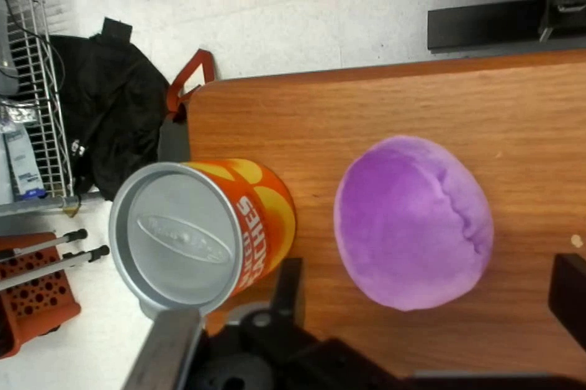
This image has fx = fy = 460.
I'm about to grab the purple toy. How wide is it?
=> About 0.057m.
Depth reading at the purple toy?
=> About 0.157m.
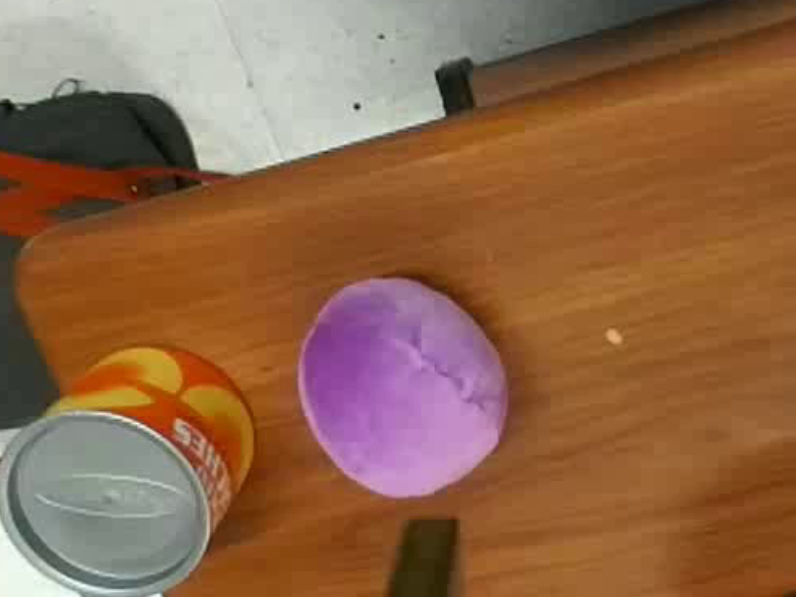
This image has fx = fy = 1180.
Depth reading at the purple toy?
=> About 0.339m.
